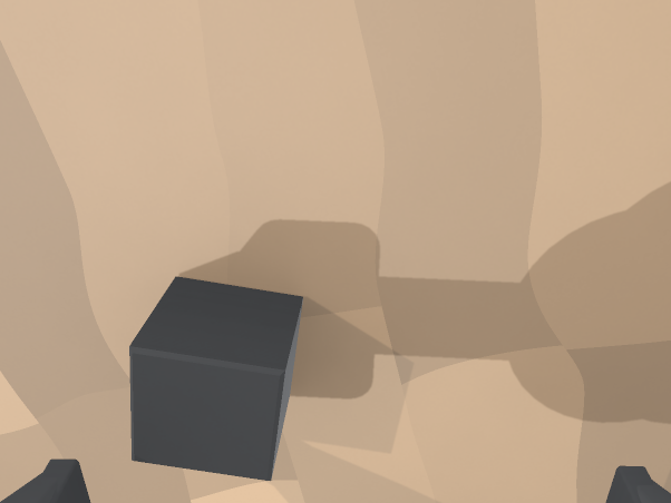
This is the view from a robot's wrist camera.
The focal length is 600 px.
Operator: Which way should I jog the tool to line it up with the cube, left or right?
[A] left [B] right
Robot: A
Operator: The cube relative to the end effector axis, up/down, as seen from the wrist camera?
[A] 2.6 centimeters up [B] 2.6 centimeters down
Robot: A
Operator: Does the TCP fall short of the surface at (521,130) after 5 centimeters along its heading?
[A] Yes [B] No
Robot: B
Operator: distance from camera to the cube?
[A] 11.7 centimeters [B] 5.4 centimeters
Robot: A
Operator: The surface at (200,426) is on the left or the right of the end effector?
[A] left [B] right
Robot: A
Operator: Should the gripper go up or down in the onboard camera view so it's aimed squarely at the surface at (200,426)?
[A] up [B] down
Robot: A
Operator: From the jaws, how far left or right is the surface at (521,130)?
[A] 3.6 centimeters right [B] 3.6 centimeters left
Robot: A
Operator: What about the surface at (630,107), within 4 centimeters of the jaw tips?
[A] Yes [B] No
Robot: B
